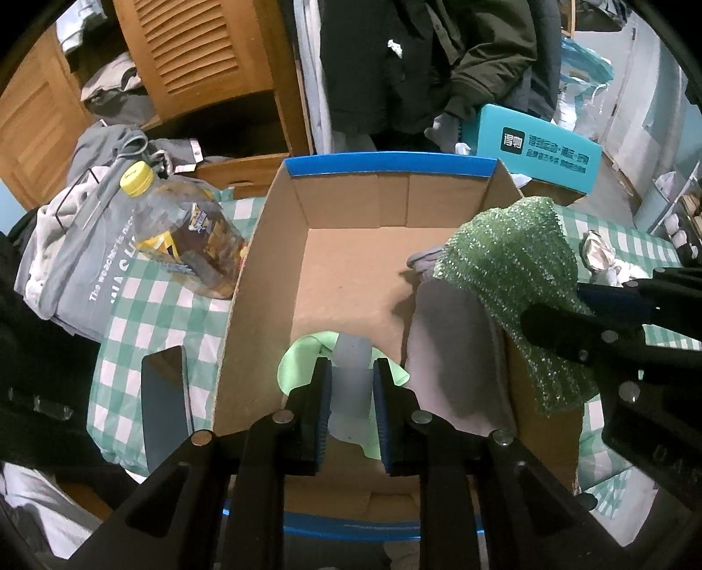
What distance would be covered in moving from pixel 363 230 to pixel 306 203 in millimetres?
80

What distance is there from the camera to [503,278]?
0.10m

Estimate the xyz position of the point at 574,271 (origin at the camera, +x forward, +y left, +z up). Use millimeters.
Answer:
(90, -102, 11)

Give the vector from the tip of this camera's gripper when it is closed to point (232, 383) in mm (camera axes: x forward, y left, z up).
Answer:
(30, 78, -24)

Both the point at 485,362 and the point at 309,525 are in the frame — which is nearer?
the point at 309,525

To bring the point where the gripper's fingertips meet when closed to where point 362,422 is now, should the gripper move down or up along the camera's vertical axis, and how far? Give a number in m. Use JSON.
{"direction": "down", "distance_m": 0.027}

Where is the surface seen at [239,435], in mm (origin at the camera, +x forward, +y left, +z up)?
(73, 35, -45)

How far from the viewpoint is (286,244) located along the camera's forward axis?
267 millimetres

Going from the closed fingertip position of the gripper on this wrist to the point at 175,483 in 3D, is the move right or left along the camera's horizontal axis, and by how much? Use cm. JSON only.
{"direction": "left", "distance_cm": 4.6}

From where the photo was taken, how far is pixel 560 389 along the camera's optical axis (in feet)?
0.34

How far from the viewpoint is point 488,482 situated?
0.175 ft

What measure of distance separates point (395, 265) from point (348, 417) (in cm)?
21.2

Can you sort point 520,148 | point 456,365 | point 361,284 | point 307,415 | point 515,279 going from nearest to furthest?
point 307,415 → point 515,279 → point 456,365 → point 361,284 → point 520,148

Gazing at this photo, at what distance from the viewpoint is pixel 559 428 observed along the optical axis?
125 mm

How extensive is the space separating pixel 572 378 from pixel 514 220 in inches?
3.36

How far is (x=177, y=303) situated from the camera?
1.039 ft

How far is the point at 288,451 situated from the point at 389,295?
0.763 feet

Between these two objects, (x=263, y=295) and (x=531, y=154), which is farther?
(x=531, y=154)

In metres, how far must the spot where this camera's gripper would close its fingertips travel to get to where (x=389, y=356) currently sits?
0.14

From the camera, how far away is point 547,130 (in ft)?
1.16

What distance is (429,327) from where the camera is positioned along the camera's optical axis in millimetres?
213

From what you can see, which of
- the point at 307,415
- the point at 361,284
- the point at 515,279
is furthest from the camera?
the point at 361,284

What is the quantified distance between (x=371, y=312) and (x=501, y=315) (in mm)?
174

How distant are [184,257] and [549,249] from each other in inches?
10.47

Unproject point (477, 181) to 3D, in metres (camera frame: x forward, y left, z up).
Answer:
(0.245, -0.136, 0.121)

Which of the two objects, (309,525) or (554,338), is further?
(309,525)

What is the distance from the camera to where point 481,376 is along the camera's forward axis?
0.647 feet
